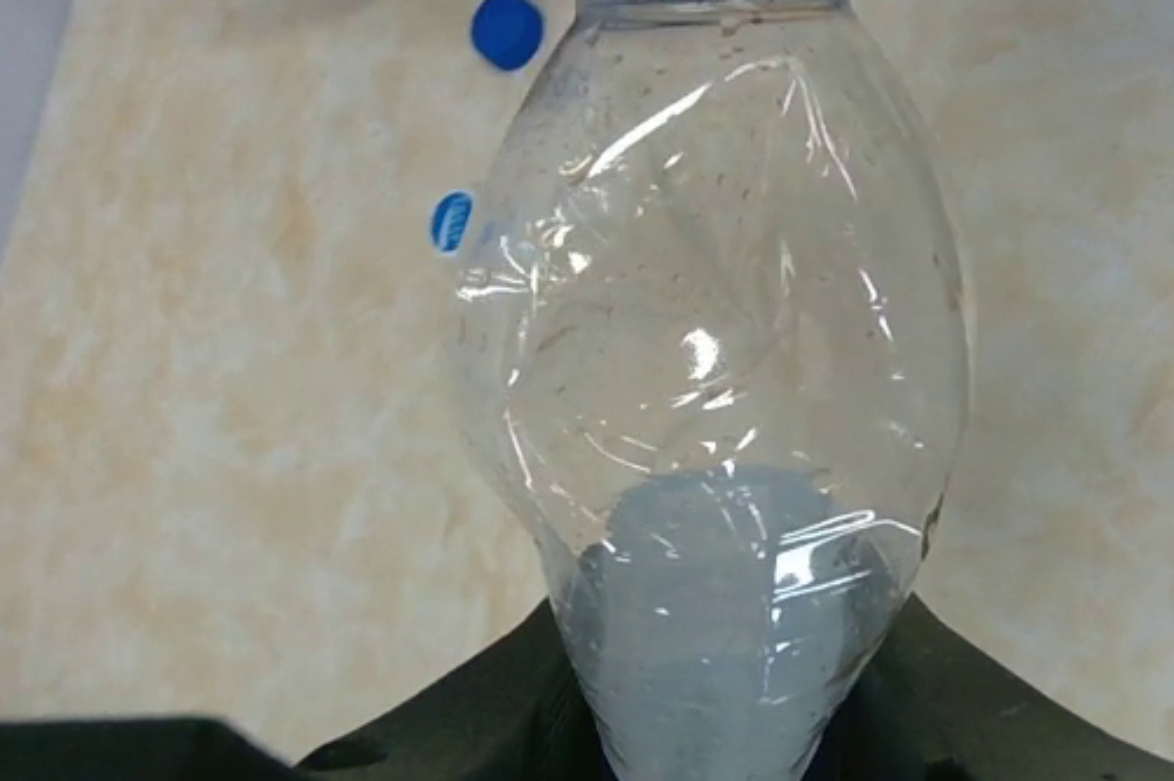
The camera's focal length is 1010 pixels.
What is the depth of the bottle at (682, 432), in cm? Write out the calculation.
True size: about 4.7 cm
Edge pixels: (466, 432), (960, 432)
Size in pixels = 960 - 466 = 494 px
Distance = focal length * true size / size in pixels = 1010 * 4.7 / 494 = 9.6 cm
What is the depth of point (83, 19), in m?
0.586
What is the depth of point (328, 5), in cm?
48.1
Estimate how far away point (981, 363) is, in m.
0.309
